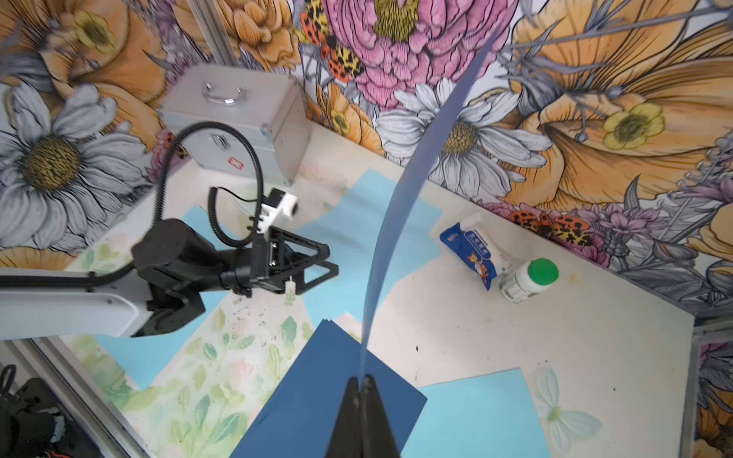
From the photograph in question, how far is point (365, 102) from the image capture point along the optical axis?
572 mm

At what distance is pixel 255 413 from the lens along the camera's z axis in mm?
429

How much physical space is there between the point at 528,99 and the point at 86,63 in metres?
0.798

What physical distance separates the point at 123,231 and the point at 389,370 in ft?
2.116

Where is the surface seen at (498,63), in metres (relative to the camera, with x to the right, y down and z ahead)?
(0.204, -0.241, 0.377)

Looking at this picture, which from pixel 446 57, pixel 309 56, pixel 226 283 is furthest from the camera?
pixel 309 56

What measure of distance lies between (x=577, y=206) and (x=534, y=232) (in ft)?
0.368

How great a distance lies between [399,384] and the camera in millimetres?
440

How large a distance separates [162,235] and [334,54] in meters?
0.457

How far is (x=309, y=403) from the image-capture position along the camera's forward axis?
0.431m

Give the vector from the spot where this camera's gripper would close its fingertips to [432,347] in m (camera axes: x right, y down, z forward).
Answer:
(0.130, 0.132, 0.367)

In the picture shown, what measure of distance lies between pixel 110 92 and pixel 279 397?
0.674 meters

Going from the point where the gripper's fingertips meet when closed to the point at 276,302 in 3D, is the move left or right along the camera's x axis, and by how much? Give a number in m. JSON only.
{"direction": "left", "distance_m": 0.163}

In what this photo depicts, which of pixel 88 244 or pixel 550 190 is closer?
pixel 550 190

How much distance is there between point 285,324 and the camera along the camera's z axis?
0.485 metres

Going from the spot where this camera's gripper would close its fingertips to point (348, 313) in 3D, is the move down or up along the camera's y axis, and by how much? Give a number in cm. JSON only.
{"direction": "down", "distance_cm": 8.2}

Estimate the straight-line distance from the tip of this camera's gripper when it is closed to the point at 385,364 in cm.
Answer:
39.3

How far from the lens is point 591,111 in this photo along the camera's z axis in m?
0.358

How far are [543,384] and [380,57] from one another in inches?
24.09

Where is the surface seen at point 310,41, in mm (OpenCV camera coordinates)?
(-102, -385, 536)

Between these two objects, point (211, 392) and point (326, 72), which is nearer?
point (211, 392)

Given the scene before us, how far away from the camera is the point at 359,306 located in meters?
0.495

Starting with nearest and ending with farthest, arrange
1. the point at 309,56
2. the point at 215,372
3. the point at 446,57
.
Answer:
the point at 446,57 → the point at 215,372 → the point at 309,56

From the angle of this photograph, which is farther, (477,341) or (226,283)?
(477,341)

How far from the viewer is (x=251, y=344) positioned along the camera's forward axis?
1.551ft

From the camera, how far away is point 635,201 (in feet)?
1.355

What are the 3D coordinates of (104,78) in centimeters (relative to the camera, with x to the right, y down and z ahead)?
(-52.2, -30.7, 52.5)
